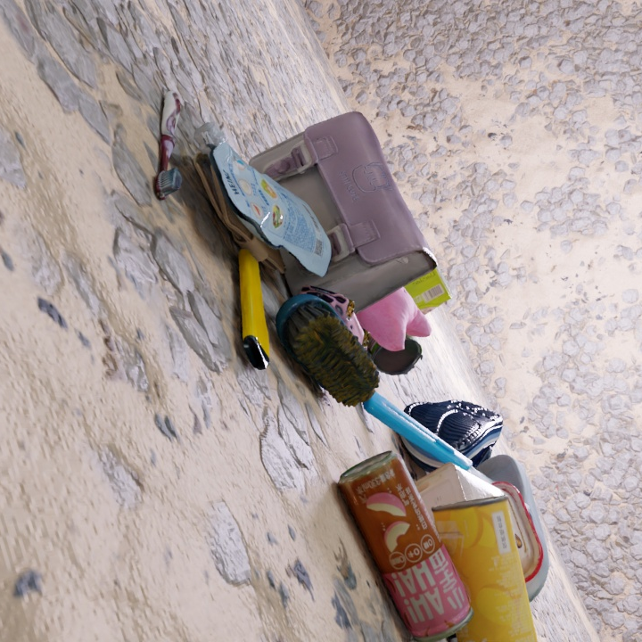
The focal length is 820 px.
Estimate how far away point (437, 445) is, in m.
0.897
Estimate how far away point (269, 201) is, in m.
0.695
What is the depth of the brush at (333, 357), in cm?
74.2
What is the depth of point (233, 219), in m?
0.728
